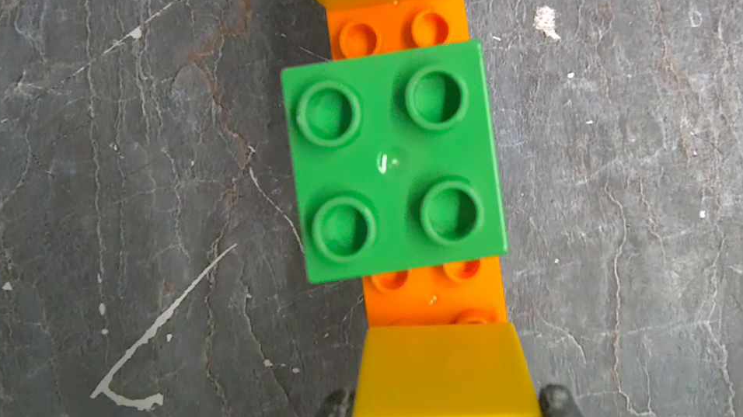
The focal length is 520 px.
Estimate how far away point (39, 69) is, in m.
0.180
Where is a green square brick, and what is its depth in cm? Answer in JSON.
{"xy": [389, 117], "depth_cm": 9.2}
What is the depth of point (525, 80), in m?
0.175
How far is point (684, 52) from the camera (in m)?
0.174
